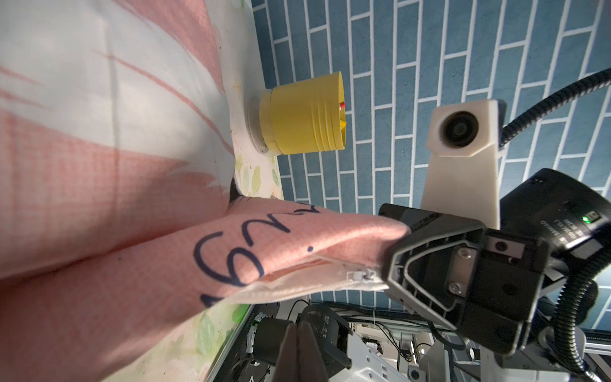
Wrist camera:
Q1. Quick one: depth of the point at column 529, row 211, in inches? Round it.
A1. 7

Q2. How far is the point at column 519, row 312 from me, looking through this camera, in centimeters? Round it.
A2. 12

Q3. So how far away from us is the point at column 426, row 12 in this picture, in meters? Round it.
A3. 0.37

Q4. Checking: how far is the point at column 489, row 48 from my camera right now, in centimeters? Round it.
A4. 37

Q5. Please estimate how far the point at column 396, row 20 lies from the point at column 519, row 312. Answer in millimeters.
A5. 454

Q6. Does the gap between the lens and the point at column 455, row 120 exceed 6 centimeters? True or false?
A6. True

